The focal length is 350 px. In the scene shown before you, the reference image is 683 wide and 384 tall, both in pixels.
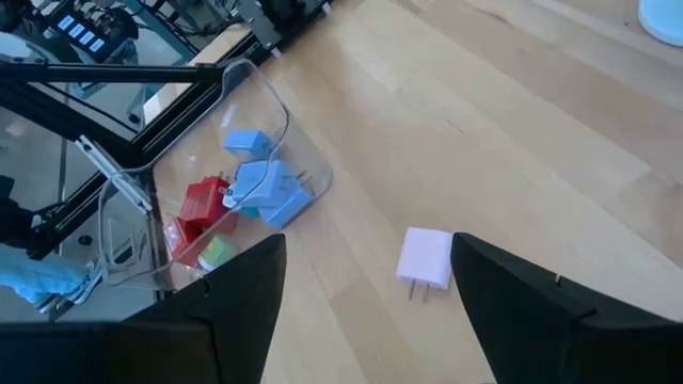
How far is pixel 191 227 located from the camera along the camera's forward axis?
43.3 cm

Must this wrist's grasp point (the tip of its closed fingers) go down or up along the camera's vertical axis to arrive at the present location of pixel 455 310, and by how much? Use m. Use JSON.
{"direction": "down", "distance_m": 0.081}

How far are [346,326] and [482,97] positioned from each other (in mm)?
267

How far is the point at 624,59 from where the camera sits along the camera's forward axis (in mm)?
306

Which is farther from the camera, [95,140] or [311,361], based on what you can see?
[95,140]

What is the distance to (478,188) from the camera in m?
0.319

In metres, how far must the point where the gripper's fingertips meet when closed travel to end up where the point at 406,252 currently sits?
0.199

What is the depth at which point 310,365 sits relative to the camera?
0.322 meters

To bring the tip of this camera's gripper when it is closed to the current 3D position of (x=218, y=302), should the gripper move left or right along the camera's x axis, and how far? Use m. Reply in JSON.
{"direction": "left", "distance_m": 0.033}

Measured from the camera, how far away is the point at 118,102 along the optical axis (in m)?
2.496

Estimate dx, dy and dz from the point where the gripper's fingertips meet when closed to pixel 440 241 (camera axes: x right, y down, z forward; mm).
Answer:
(73, 24, 181)

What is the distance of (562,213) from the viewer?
0.910 ft

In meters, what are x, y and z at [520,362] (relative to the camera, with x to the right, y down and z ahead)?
(0.039, 0.037, 0.074)

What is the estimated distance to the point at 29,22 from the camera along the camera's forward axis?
1.453 m

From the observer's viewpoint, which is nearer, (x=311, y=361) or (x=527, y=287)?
(x=527, y=287)

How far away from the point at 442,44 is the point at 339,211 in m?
0.237

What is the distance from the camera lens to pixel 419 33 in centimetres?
44.0

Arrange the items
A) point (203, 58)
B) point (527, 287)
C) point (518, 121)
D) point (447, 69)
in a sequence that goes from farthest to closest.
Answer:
point (203, 58) > point (447, 69) > point (518, 121) > point (527, 287)

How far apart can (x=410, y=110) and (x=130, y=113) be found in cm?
275.5

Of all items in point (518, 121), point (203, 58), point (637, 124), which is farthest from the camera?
point (203, 58)

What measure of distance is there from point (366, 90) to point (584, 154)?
0.819ft

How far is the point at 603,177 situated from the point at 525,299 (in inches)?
10.60

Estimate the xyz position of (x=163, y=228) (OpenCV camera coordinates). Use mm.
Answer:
(-265, 58, 518)

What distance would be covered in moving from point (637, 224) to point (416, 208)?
6.63 inches

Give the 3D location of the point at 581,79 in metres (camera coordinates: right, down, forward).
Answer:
(0.222, -0.102, 0.317)

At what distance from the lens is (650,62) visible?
11.62 inches

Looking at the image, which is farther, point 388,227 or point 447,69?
point 447,69
